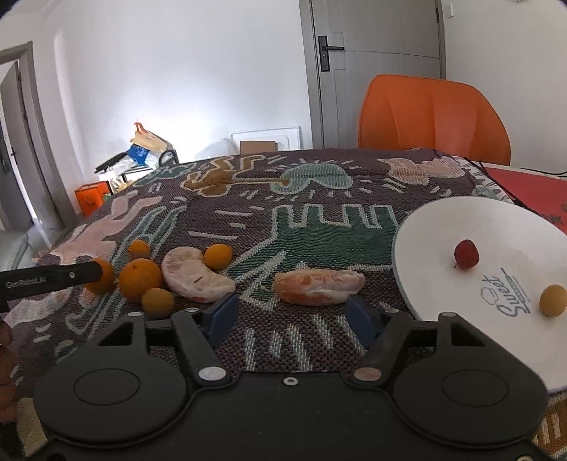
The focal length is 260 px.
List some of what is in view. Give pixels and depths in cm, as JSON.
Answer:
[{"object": "orange chair", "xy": [432, 116], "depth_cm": 64.0}]

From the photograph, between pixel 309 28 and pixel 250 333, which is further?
pixel 309 28

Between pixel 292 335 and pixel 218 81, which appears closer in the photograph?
pixel 292 335

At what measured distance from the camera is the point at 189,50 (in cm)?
135.6

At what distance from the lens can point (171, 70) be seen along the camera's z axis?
144.0 cm

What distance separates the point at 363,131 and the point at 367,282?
52.7cm

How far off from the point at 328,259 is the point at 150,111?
78.78 inches

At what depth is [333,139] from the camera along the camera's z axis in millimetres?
1615

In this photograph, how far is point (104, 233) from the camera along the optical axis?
321 mm

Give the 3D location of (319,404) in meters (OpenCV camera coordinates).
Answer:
(0.006, 0.036, 0.047)

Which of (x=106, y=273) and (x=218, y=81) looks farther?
(x=218, y=81)

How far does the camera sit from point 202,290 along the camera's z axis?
0.650 ft

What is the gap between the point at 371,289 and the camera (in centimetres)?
19.8

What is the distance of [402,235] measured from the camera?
7.54 inches

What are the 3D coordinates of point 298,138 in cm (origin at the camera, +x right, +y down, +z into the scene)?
(4.5, -61.5, 162.0)

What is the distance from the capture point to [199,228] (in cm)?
29.8

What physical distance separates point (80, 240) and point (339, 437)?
1.405 ft

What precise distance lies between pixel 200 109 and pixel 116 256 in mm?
1647
